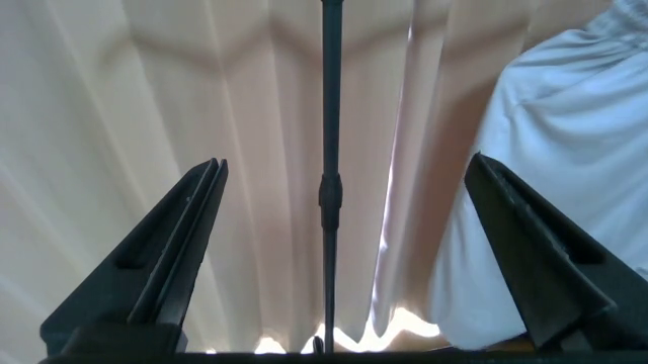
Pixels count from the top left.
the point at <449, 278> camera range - 706 millimeters
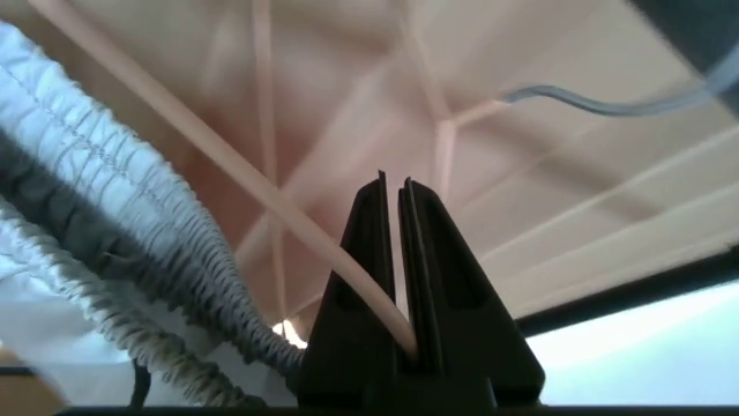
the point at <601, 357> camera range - 964 millimeters
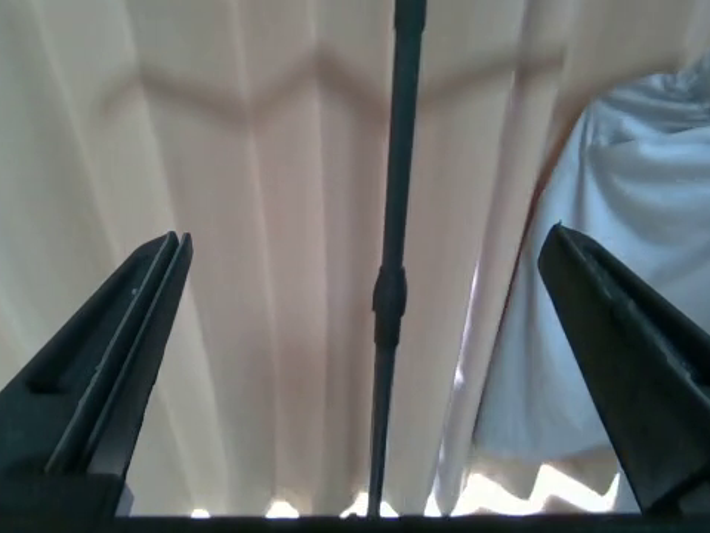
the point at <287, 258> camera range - 661 millimeters
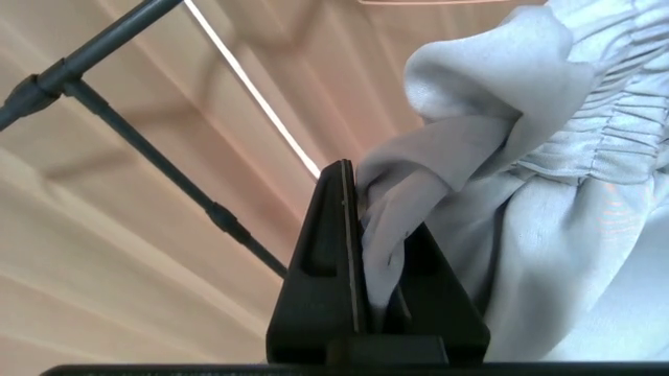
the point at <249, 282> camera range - 959 millimeters
